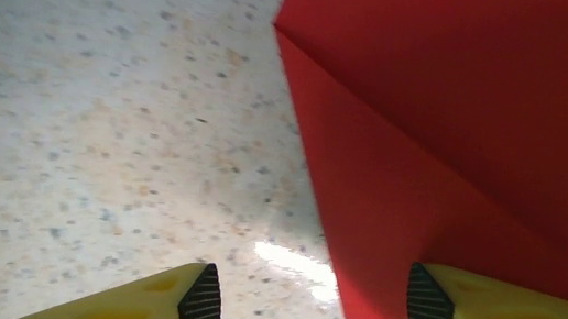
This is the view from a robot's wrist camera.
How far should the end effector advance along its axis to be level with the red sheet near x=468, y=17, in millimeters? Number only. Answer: 28
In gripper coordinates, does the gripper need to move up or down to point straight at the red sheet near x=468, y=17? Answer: up
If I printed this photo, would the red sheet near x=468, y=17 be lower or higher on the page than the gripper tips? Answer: higher
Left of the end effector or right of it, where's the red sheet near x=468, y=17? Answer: right
